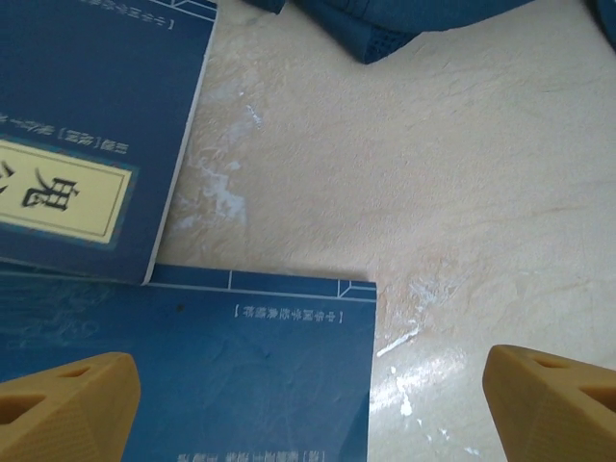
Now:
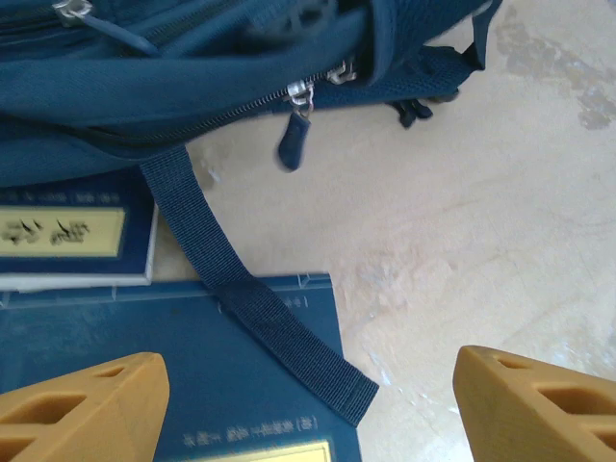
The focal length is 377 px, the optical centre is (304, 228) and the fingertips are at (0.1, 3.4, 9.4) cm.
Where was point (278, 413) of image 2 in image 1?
[285, 442]
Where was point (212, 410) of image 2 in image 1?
[211, 429]
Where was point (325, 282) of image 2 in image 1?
[369, 294]
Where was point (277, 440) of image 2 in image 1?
out of view
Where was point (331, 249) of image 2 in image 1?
[384, 246]
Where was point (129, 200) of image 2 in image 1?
[141, 157]
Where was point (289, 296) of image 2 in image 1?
[322, 308]
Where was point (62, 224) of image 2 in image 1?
[41, 177]
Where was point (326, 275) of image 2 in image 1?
[372, 284]
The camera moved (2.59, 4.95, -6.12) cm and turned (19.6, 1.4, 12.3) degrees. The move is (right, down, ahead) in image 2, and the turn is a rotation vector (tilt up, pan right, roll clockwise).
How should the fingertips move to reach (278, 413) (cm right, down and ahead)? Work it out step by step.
In image 1: (285, 442)
Lens distortion: small
Without the rotation = (285, 442) rotated by (-19.6, -1.4, -12.3) degrees = (346, 663)
Disparity in y = 663 - 413 = 250 px
Pixels from centre = 663 - 228 = 435 px
Depth = (focal length * move down - pixels from centre * move ahead) / disparity = (377 * 4.95 - 435 * (-6.12)) / 250 = (1866.15 - (-2662.2)) / 250 = 4528.35 / 250 = 18.1 cm
Right of the camera = (x - centre x) * depth / focal length = (278 - 304) * 18.1 / 377 = -1.2 cm
Down from the camera = (y - centre y) * depth / focal length = (413 - 228) * 18.1 / 377 = 8.9 cm
From the fingertips = (right, down, depth) - fingertips = (-1.2, 8.9, 18.1) - (0.1, 3.4, 9.4) = (-1.3, 5.5, 8.7) cm
Would closing now pinch that exact spot? no
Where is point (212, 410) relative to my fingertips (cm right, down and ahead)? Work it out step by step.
In image 1: (211, 429)
Lens distortion: small
Without the rotation = (211, 429) rotated by (-19.6, -1.4, -12.3) degrees = (246, 668)
Disparity in y = 668 - 410 = 258 px
Pixels from centre = 668 - 228 = 440 px
Depth = (focal length * move down - pixels from centre * move ahead) / disparity = (377 * 4.95 - 440 * (-6.12)) / 258 = (1866.15 - (-2692.8)) / 258 = 4558.95 / 258 = 17.7 cm
Right of the camera = (x - centre x) * depth / focal length = (212 - 304) * 17.7 / 377 = -4.3 cm
Down from the camera = (y - centre y) * depth / focal length = (410 - 228) * 17.7 / 377 = 8.5 cm
From the fingertips = (right, down, depth) - fingertips = (-4.3, 8.5, 17.7) - (0.1, 3.4, 9.4) = (-4.4, 5.1, 8.3) cm
Would closing now pinch that exact spot? no
